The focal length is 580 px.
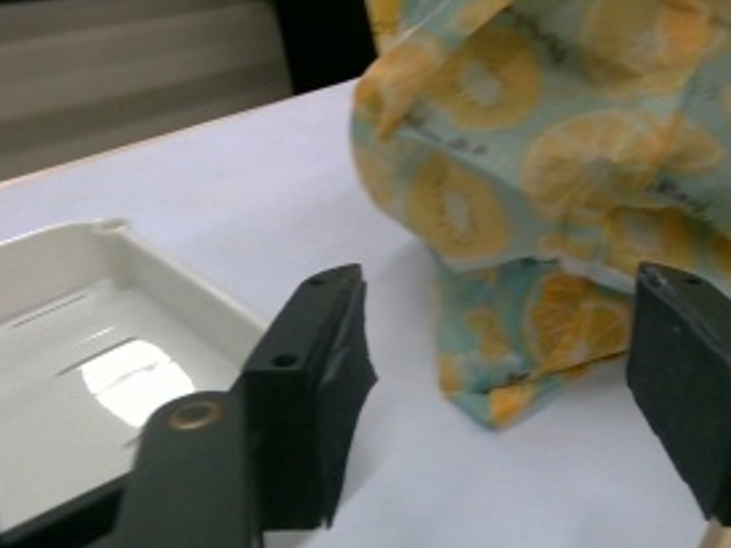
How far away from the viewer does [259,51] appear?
1.900 meters

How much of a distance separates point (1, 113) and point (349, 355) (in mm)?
1619

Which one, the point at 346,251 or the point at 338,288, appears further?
the point at 346,251

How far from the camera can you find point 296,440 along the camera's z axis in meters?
0.075

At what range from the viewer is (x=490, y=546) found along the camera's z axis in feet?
0.628

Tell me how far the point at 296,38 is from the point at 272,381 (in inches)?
59.61

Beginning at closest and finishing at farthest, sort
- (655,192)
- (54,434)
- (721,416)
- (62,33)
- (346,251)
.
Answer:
(721,416), (655,192), (54,434), (346,251), (62,33)

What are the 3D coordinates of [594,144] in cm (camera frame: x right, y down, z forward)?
(7.6, -4.3, 18.3)

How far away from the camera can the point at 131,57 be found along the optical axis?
1.612 meters

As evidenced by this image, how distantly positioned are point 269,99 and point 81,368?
183.1 cm

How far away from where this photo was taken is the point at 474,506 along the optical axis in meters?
0.204

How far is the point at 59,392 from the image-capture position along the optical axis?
0.271 meters

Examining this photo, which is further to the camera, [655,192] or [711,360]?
[655,192]

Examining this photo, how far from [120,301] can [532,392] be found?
220mm

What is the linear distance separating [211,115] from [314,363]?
1.899 m

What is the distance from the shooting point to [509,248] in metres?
0.206

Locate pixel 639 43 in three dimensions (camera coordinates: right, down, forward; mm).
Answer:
(95, -80, 189)

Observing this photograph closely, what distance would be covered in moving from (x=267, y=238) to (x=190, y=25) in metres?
1.544

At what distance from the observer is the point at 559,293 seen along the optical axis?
214mm

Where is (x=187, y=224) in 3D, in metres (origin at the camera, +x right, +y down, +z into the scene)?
(-0.115, -0.032, 0.400)

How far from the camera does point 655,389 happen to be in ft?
0.295

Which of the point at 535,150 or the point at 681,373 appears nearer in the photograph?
the point at 681,373

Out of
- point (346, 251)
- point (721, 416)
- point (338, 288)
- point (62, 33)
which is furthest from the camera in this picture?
point (62, 33)
